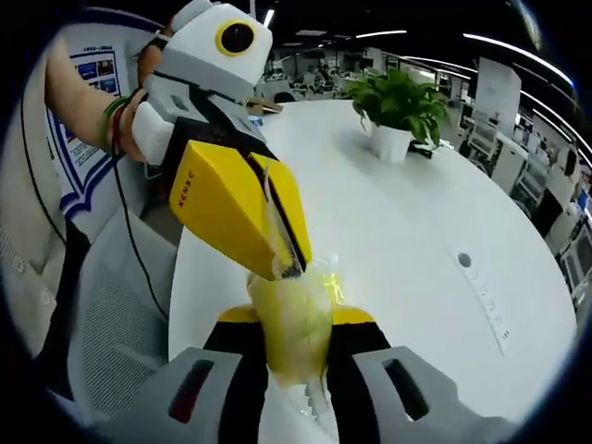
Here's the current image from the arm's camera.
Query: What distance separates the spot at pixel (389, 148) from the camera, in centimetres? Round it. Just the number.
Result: 57
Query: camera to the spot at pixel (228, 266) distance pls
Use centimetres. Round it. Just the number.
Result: 35
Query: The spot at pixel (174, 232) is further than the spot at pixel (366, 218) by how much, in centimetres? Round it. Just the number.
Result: 117
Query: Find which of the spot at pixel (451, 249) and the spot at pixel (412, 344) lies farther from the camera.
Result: spot at pixel (451, 249)
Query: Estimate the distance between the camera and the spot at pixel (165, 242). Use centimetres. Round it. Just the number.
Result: 36
